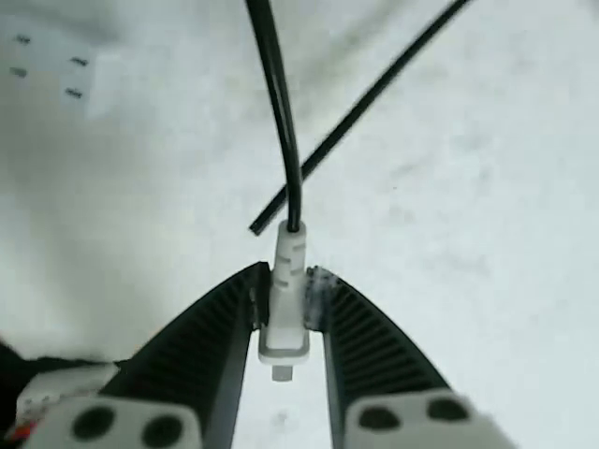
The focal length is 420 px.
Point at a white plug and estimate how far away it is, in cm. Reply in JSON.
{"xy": [284, 348], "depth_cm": 12.6}
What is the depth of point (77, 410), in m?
0.07
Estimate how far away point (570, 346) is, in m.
0.24
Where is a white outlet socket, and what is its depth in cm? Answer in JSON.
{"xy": [51, 51], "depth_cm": 17.9}
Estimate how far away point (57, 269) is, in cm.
22.3
